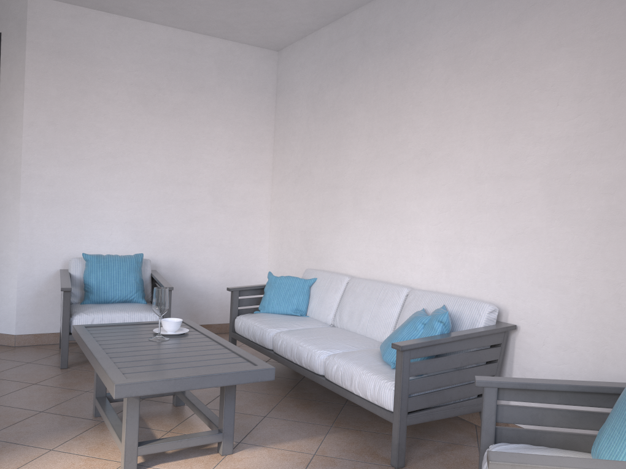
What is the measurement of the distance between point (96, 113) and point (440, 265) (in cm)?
324

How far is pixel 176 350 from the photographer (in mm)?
2764

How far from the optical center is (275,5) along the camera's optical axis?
14.5 feet

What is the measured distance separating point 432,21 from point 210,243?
114 inches

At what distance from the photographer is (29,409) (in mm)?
3115

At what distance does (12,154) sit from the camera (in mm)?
4502

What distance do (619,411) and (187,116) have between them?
14.6 feet

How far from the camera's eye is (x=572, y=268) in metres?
2.72

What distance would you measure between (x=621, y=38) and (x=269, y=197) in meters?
3.67

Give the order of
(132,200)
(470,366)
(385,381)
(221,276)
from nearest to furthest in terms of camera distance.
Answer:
1. (385,381)
2. (470,366)
3. (132,200)
4. (221,276)

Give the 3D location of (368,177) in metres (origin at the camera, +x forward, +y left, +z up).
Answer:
(4.21, -0.43, 0.44)

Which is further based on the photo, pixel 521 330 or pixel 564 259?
pixel 521 330

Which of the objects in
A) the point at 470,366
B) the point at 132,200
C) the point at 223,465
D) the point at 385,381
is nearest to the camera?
the point at 223,465

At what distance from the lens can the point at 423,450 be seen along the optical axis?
2.81 metres

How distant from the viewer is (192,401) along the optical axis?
3.06 metres

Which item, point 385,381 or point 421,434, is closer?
point 385,381

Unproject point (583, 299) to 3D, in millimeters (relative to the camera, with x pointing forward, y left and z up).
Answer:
(2663, -1326, -319)

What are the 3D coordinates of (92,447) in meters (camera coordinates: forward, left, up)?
(2.66, 1.08, -1.04)

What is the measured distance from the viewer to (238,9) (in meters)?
4.54

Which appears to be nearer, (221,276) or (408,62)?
(408,62)

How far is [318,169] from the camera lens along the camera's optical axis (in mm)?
4860

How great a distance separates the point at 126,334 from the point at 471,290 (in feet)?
6.66

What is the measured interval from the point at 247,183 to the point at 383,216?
1939 millimetres
